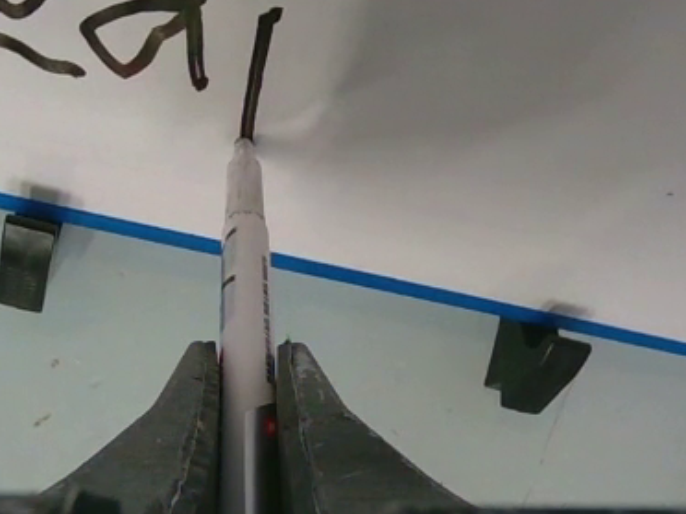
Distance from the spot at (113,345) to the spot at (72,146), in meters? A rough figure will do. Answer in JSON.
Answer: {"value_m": 0.07}
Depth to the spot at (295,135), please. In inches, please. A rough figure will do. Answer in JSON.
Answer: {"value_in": 7}
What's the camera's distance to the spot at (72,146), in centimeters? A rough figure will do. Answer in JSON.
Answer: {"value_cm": 19}
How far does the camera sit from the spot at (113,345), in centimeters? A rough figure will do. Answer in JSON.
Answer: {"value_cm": 23}
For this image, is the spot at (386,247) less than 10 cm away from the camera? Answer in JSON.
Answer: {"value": false}
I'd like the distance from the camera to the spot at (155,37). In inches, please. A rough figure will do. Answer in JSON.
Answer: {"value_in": 7}
